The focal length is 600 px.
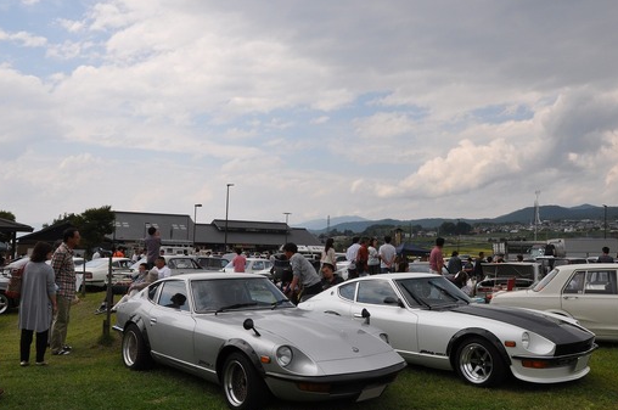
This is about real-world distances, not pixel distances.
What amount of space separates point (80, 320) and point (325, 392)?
10.7 m

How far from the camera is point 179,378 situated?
7.45 metres

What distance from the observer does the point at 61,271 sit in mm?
9376

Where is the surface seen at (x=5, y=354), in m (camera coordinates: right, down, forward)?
(-4.80, 2.37, 9.87)

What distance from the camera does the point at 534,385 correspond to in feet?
22.0

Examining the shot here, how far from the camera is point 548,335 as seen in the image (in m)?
6.57

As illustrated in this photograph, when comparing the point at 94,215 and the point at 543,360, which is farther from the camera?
the point at 94,215

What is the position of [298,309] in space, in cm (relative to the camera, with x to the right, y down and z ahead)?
(-12, 127, 739)

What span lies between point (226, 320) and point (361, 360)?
1680 mm

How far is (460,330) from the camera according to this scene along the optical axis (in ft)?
22.8

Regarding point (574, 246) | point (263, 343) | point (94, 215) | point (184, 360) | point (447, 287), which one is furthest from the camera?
point (94, 215)

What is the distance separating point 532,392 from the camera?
6.45m

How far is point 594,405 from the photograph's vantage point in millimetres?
5988

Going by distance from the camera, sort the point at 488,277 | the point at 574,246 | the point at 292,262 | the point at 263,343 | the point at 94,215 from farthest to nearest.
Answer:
the point at 94,215
the point at 574,246
the point at 488,277
the point at 292,262
the point at 263,343

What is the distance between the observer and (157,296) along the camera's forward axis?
806 centimetres

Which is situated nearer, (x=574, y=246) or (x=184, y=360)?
(x=184, y=360)

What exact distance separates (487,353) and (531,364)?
49 cm

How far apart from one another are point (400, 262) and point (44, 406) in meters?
9.14

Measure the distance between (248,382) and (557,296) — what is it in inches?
222

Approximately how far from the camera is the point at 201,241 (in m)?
80.0

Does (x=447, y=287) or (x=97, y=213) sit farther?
(x=97, y=213)

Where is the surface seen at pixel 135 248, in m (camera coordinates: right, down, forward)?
(-10.84, 2.75, 38.56)

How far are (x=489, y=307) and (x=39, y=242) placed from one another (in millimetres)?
6037
